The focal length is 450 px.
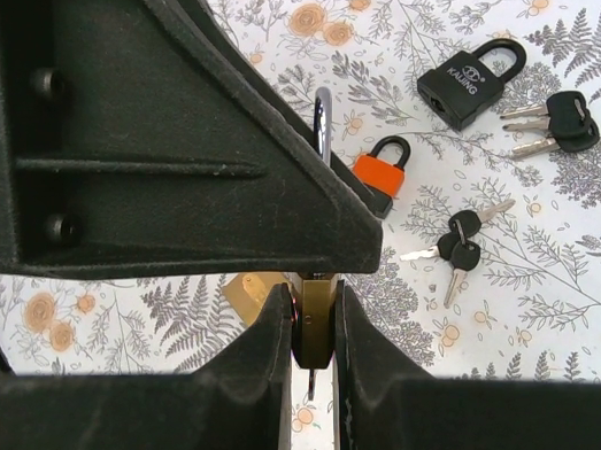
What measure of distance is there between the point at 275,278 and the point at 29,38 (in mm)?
300

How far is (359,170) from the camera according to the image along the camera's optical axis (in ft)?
1.239

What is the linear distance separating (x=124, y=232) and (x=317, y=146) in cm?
5.1

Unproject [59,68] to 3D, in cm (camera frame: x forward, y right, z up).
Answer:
(9.6, -5.0, 3.3)

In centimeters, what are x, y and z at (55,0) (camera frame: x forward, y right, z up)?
(9.3, -4.9, 4.5)

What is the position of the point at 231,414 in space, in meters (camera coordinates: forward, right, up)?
(0.044, -0.007, -0.019)

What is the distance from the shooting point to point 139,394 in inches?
1.33

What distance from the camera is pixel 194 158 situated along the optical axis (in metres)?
0.102

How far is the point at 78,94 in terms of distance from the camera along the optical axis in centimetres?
9.8

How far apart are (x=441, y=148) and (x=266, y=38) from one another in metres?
0.225

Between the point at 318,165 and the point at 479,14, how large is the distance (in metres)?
0.388

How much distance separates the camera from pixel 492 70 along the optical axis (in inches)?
15.32

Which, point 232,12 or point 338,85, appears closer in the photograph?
point 338,85

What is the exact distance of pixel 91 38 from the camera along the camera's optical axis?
0.313 feet

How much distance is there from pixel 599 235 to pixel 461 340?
0.422 feet

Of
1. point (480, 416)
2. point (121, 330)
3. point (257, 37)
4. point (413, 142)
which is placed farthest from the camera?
point (257, 37)

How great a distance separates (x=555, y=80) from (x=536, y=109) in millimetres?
32

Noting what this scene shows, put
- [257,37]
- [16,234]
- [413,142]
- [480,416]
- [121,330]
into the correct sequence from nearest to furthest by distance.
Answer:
[480,416], [16,234], [413,142], [121,330], [257,37]

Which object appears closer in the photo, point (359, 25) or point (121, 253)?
point (121, 253)

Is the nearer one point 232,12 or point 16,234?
point 16,234

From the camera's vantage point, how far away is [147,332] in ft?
1.373

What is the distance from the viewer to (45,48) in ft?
0.305

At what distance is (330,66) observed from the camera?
443 millimetres
